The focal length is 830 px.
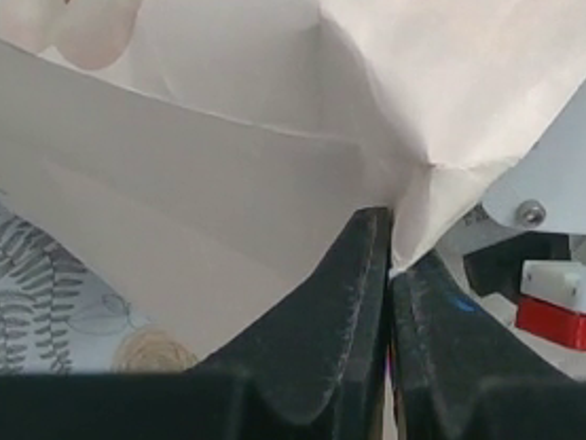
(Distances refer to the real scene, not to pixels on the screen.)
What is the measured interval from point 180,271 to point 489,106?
0.300 ft

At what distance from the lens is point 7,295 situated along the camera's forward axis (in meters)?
0.359

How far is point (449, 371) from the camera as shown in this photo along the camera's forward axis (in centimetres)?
7.8

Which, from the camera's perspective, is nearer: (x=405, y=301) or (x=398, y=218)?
(x=405, y=301)

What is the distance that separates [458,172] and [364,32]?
26 millimetres

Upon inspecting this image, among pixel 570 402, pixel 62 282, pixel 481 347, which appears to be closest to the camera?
pixel 570 402

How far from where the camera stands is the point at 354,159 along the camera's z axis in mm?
125

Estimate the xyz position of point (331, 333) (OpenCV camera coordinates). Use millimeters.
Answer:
(4, 12, 91)

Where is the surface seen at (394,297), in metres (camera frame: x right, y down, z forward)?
(0.013, 0.010, 0.104)

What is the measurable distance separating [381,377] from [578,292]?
8.1 cm

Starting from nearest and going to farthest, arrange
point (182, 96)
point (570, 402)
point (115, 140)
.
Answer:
1. point (570, 402)
2. point (182, 96)
3. point (115, 140)

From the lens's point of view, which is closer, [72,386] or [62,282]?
[72,386]

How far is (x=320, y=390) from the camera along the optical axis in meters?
0.074

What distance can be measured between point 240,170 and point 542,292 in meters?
0.065

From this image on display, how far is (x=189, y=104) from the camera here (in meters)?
0.146

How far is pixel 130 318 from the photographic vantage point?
14.91 inches

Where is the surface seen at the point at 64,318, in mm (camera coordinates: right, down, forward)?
(-94, 40, 368)

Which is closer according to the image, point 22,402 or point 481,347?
point 22,402

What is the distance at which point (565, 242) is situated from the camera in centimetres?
16.8

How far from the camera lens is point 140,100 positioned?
6.12 inches

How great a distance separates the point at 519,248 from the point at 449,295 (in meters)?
0.070

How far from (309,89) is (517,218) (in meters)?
0.054

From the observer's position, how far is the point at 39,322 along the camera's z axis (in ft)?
1.192
